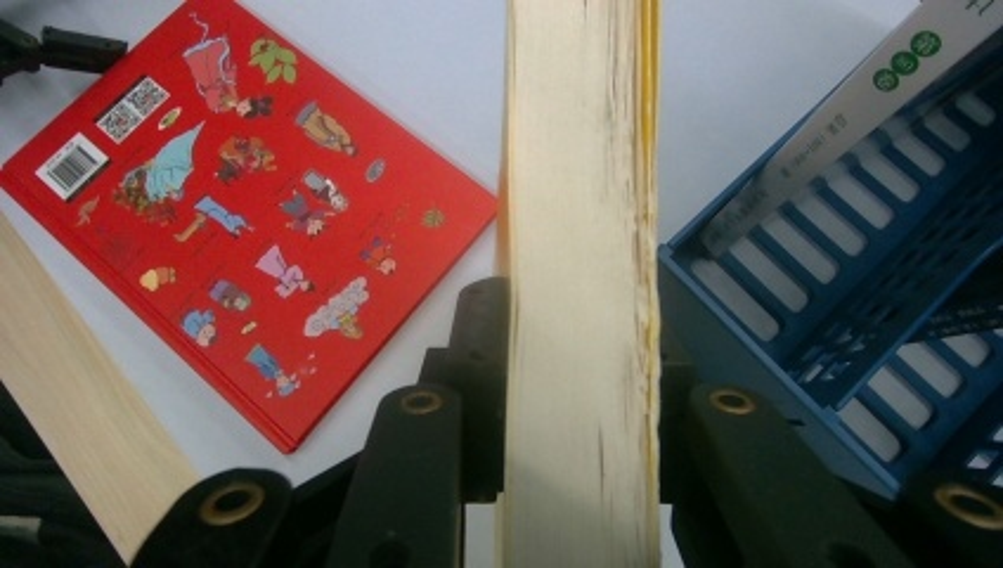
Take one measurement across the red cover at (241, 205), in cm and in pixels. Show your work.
Actual span ~ 17.1 cm
Opposite edges: (143, 315), (347, 88)
Apparent span = sqrt((347 - 143)**2 + (315 - 88)**2) = 305 px
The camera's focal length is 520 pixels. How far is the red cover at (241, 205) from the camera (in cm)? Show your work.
Distance = focal length * actual span / apparent span = 520 * 17.1 / 305 = 29.2 cm
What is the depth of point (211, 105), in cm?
30.3
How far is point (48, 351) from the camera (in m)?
0.306
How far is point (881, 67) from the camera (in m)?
0.143
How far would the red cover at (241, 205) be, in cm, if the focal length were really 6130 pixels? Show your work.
Distance = focal length * actual span / apparent span = 6130 * 17.1 / 305 = 343.7 cm
